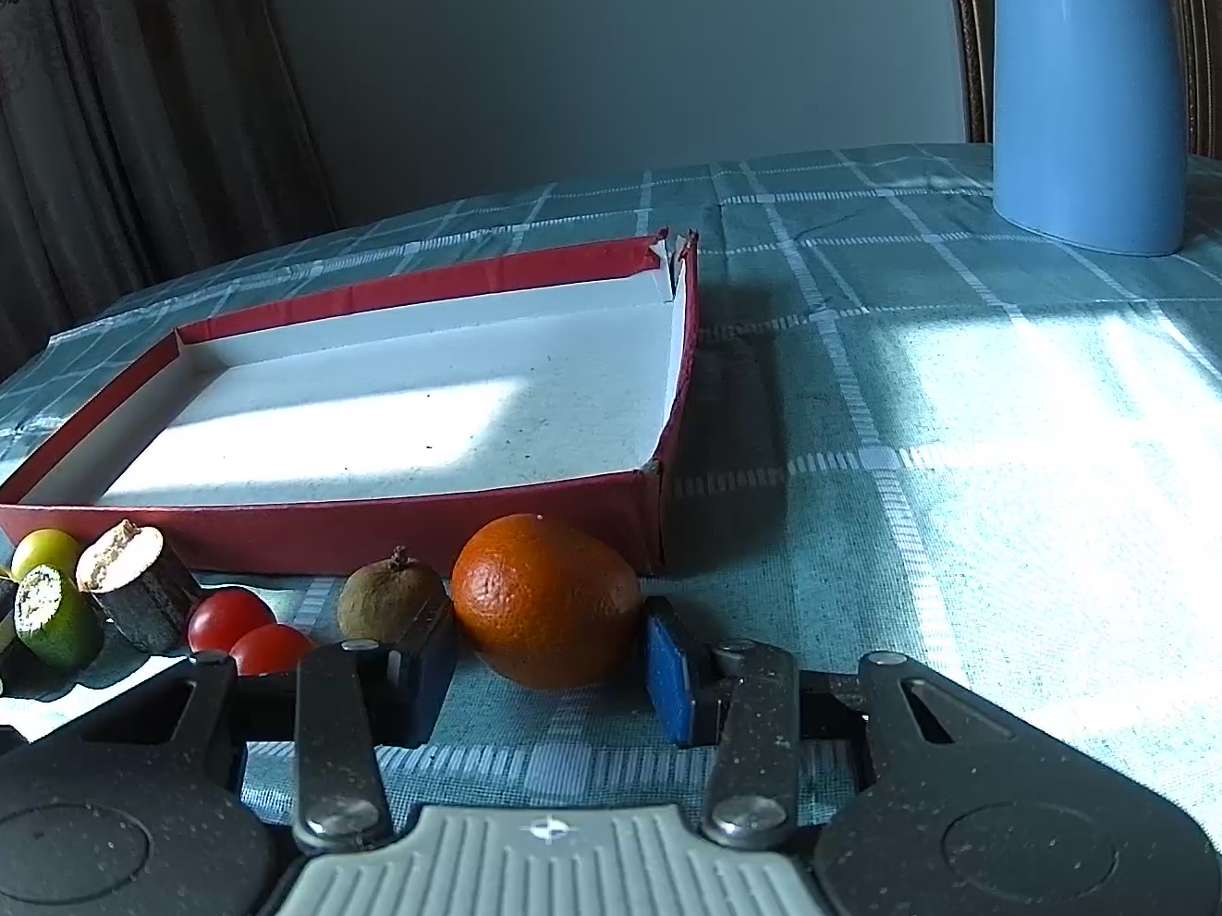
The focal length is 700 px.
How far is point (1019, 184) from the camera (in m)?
0.344
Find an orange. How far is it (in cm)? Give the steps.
Location: (546, 600)
Endpoints: (456, 560), (630, 647)
Span in pixels = sqrt((630 - 456)^2 + (647 - 560)^2) = 195 px
True span ≈ 3.7 cm
Distance from the camera = focal length * true span / span in pixels = 700 * 3.7 / 195 = 13.3 cm
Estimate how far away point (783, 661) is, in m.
0.089
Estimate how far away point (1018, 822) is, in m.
0.047
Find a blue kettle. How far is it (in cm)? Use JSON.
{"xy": [1091, 103], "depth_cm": 26.9}
